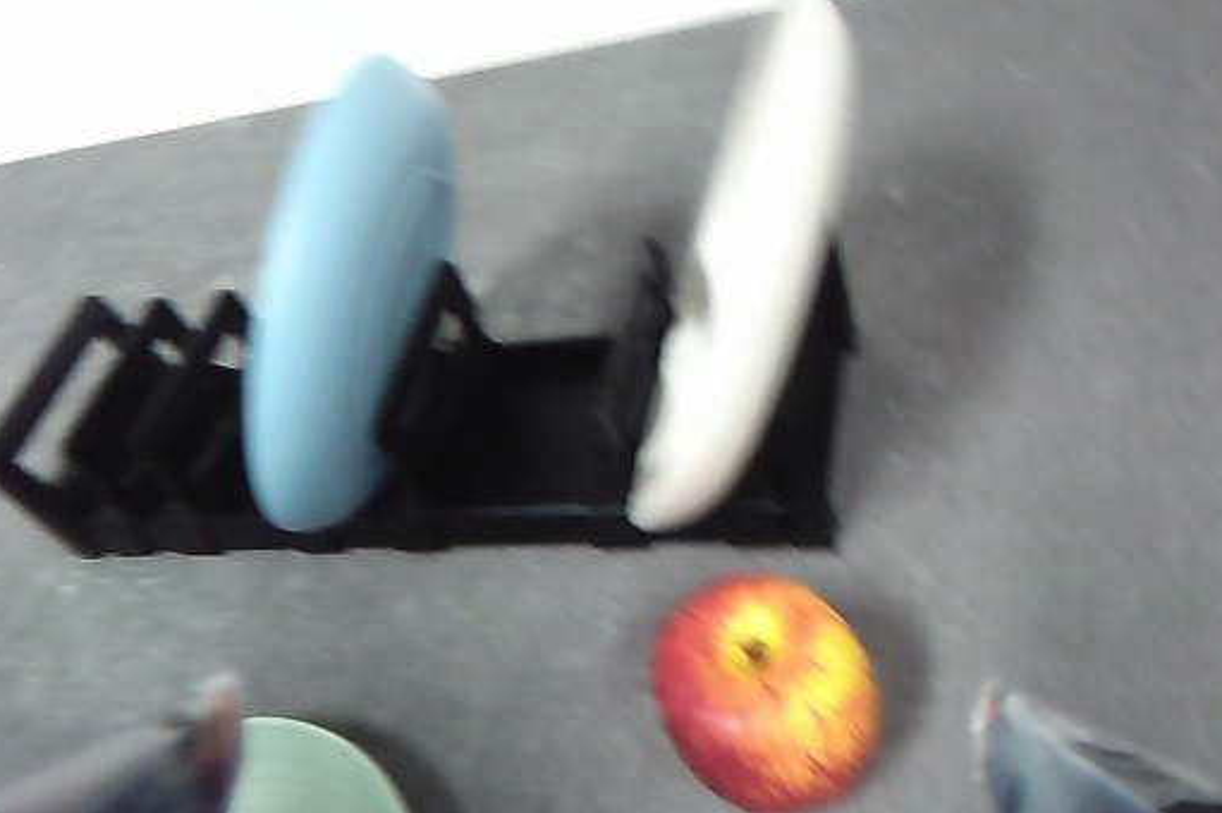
1. The apple — how wide is it in reality? Tell me briefly.
In reality, the apple is 6.6cm wide.
2. Point to a rack.
(503,453)
